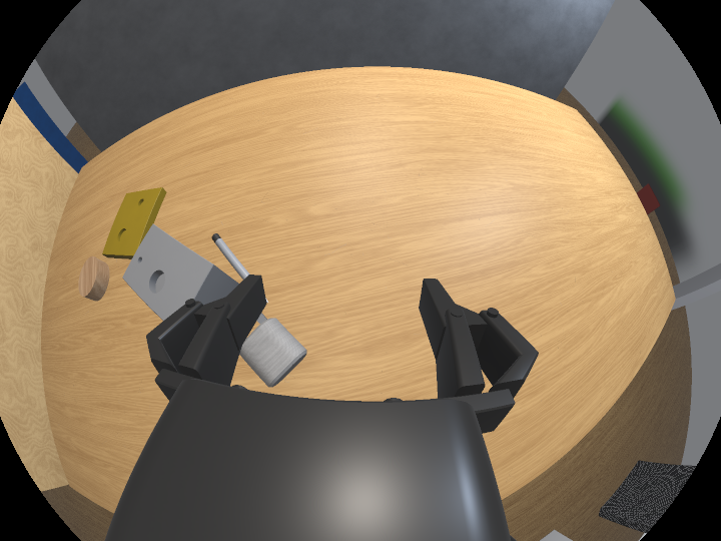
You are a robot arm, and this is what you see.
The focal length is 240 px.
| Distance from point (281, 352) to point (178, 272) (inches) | 4 |
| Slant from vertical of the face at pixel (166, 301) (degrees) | 90 |
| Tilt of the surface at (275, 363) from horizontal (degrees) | 0 |
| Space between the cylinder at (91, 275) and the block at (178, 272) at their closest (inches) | 4 |
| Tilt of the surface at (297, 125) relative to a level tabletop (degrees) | 0 |
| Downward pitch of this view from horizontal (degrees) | 70 |
